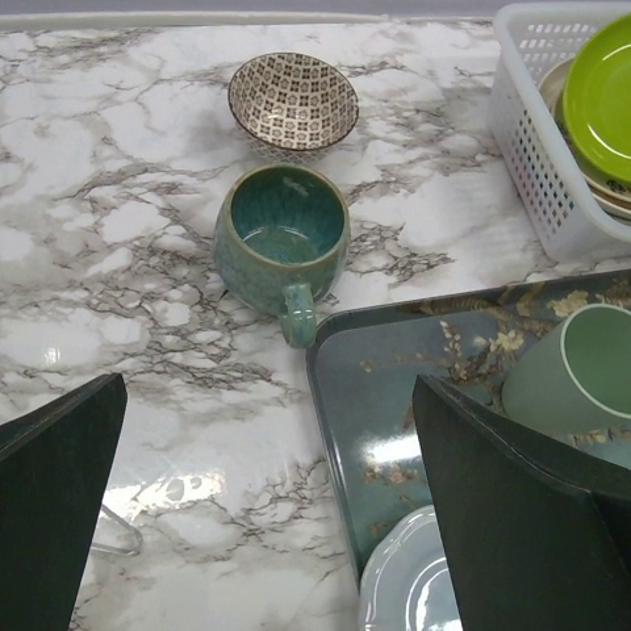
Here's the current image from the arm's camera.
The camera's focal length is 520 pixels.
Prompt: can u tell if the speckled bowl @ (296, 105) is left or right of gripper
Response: right

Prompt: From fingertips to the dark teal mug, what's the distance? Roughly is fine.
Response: 313 mm

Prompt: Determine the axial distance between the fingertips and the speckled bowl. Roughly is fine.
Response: 402 mm

